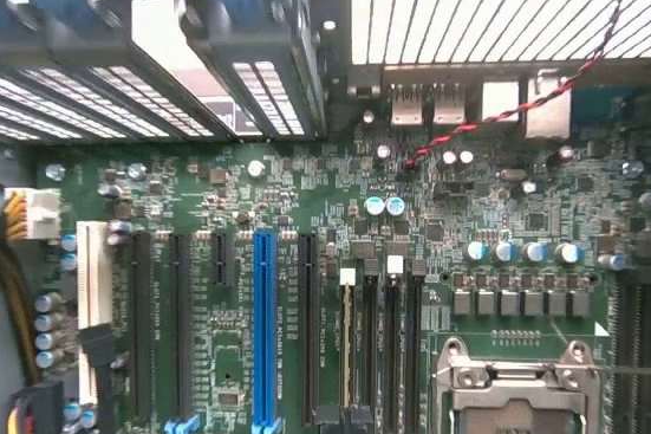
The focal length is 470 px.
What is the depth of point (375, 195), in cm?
21.6
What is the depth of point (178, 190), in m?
0.223
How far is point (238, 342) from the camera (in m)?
0.224
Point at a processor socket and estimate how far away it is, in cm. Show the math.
Location: (521, 416)
Edges: (436, 417), (599, 421)
Size in the image = sqrt((599 - 436)**2 + (421 - 417)**2) = 163 px
True size ~ 7.4 cm
Distance = focal length * true size / size in the image = 470 * 7.4 / 163 = 21.3 cm
